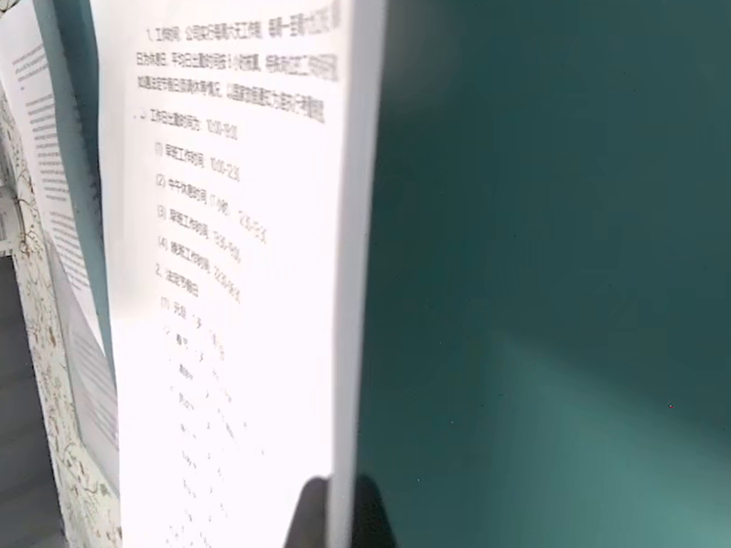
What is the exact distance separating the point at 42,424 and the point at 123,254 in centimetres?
55.9

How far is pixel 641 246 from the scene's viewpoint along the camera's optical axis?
0.098 m

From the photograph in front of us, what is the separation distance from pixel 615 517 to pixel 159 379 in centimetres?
14.9

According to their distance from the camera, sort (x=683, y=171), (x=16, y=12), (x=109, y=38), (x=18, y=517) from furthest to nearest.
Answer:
(x=18, y=517) → (x=16, y=12) → (x=109, y=38) → (x=683, y=171)

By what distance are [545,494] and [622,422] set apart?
26mm

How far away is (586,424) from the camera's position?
0.117m

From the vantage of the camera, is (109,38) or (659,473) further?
(109,38)

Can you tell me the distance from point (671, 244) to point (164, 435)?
0.581 feet

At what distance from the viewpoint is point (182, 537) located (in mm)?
220

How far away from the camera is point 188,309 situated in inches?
7.32

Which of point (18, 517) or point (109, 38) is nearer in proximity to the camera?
point (109, 38)

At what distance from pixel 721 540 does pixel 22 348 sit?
0.705m

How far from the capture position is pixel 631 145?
0.307ft

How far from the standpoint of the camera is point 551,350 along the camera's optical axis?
0.118m

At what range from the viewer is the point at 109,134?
22.2 cm

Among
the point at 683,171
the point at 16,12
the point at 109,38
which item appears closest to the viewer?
the point at 683,171

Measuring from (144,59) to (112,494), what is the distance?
36.1cm

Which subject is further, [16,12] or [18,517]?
[18,517]

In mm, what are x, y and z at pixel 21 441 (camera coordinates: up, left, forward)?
(-162, 369, 686)

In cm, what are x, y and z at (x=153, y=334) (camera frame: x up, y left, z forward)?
(-1.8, 7.3, 21.5)

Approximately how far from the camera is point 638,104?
0.091 m

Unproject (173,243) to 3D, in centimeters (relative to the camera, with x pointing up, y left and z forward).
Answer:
(1.0, 5.9, 18.8)

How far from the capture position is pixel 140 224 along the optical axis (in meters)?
0.208
